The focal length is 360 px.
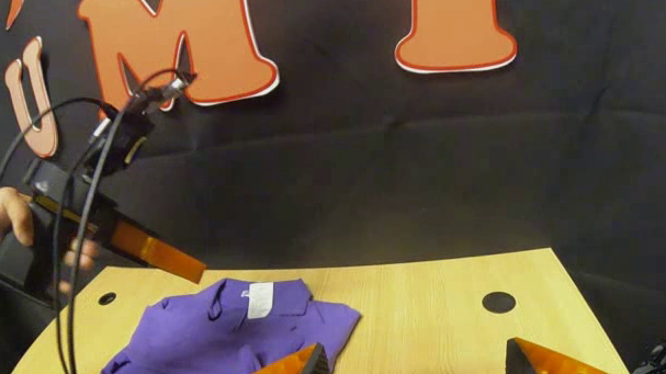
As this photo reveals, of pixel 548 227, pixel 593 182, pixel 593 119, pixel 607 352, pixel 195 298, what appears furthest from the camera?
pixel 195 298

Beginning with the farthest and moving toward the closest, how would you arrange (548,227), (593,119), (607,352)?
(548,227) > (593,119) > (607,352)

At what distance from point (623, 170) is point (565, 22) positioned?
296 mm

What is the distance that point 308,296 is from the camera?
575 millimetres

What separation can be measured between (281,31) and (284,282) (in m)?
0.472

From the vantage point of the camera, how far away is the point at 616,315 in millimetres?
555

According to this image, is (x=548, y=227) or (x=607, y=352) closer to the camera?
(x=607, y=352)

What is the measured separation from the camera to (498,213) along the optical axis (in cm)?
54.7

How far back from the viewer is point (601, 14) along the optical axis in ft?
1.074

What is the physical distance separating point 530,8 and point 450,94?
0.180 meters

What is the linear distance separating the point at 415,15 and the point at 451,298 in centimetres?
48.3

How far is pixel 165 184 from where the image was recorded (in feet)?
1.943

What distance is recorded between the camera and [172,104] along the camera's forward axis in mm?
495

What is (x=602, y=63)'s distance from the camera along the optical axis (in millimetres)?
366

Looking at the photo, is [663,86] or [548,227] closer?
[663,86]

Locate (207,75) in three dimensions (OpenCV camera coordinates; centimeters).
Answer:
(-18.4, -17.8, 46.0)

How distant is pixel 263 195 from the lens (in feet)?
1.908

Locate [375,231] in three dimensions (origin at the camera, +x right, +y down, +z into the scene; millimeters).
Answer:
(73, 88, 603)

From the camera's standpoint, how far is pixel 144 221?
65.2 centimetres

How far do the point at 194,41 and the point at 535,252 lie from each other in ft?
2.356

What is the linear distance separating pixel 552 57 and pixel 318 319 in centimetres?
55.9

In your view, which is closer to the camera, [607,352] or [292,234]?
[607,352]

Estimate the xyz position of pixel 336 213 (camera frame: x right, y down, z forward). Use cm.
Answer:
(0.5, 4.9, 58.7)
